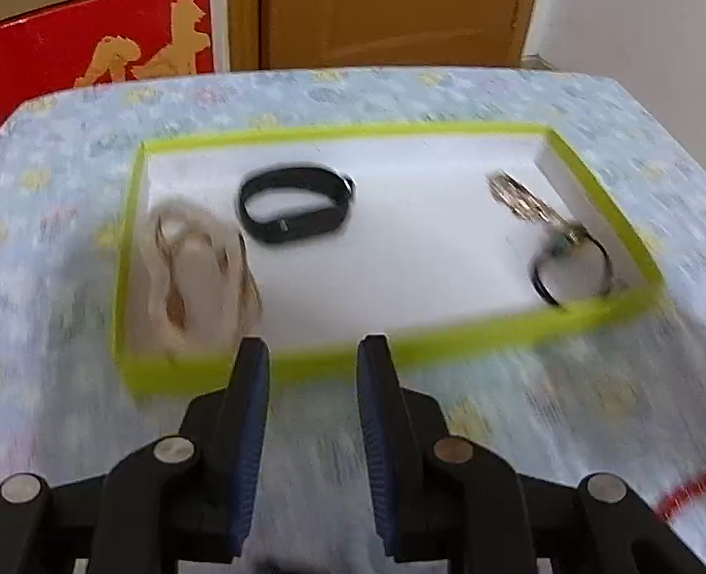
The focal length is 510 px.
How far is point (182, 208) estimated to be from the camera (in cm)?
23.6

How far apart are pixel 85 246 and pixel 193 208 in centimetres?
8.0

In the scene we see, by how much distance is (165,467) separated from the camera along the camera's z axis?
0.242 ft

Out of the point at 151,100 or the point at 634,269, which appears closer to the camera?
the point at 634,269

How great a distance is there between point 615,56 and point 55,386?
58.12 inches

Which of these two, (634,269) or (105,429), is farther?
(634,269)

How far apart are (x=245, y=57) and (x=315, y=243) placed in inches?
32.45

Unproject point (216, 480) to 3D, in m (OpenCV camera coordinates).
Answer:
(-0.021, 0.032, 0.077)

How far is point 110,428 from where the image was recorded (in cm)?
20.0

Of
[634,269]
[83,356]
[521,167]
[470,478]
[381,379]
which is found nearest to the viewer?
[470,478]

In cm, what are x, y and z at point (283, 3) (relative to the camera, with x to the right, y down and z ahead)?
(-13.0, -54.8, 87.9)

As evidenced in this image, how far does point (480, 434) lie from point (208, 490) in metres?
0.169

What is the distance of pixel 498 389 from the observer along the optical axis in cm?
23.6

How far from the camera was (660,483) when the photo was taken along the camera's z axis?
8.13 inches

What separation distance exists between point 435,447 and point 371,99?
352 millimetres

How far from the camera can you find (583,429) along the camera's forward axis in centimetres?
22.5

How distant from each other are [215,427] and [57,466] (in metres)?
0.148

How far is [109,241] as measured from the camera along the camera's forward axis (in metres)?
0.268

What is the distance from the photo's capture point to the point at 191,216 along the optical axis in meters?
0.235

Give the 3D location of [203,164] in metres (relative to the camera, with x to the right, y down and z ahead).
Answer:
(-0.090, -0.073, 0.293)

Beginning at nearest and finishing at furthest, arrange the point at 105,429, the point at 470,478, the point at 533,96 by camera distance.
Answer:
the point at 470,478 < the point at 105,429 < the point at 533,96

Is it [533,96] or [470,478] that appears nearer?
[470,478]

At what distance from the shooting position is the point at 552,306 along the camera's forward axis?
0.880 ft
